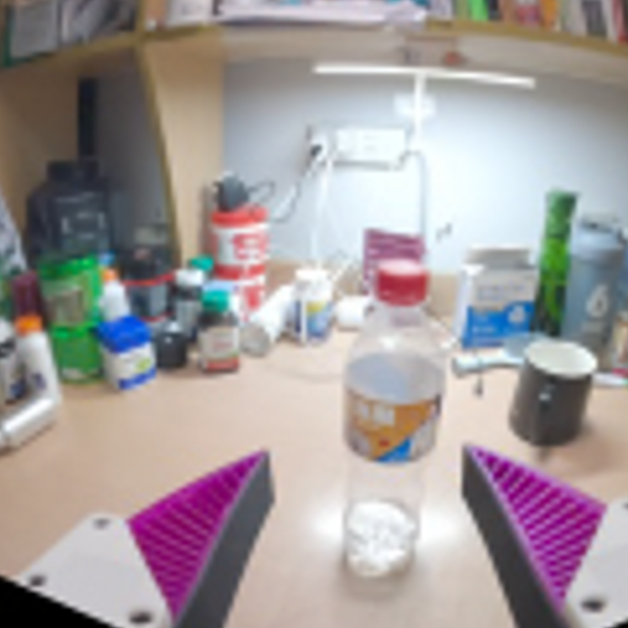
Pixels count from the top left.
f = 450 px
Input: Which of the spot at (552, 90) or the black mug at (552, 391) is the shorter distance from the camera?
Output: The black mug at (552, 391)
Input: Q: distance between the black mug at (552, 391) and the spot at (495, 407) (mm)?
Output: 112 millimeters
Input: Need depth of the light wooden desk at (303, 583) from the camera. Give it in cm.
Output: 32.2 centimeters
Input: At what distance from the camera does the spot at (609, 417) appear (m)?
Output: 0.499 meters
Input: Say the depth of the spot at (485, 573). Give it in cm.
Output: 31.7 centimeters
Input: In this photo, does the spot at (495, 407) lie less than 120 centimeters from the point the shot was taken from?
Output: Yep
